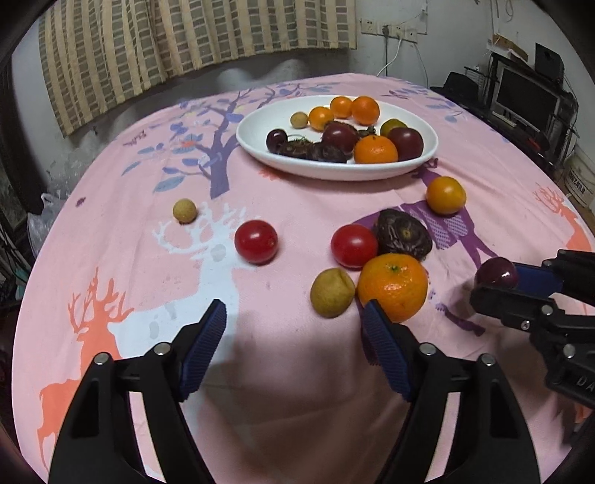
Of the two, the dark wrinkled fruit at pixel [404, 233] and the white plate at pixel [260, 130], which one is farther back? Looks like the white plate.
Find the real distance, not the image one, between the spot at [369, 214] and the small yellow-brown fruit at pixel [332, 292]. Approximately 3.6 in.
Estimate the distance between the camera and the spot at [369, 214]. Roughly 7.3 in from the viewpoint.
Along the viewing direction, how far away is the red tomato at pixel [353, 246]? About 5.4 in.
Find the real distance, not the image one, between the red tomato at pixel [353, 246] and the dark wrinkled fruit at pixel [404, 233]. My estimate is 1.6 in.
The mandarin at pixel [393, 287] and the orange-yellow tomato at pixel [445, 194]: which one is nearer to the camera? That would be the mandarin.
